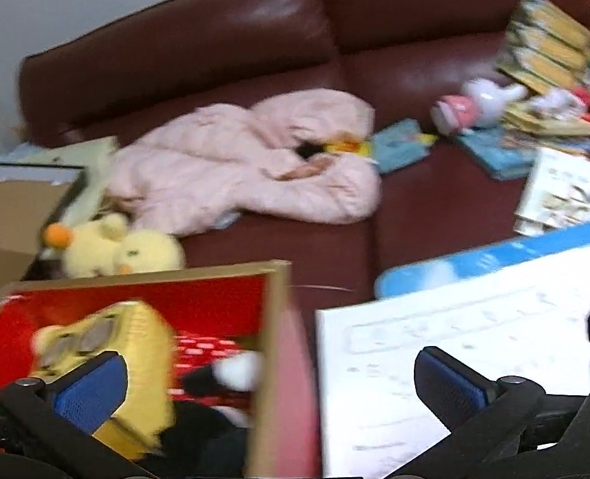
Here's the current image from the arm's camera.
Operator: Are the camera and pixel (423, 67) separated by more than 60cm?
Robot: yes
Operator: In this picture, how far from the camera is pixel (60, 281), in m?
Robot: It's 0.356m away.
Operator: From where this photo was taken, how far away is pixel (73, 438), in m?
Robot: It's 0.072m away.
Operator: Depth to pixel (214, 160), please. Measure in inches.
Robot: Somewhere near 35.9in.
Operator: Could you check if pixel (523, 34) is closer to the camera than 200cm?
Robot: yes
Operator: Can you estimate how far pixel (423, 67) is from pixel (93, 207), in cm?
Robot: That's roughly 77.1cm.
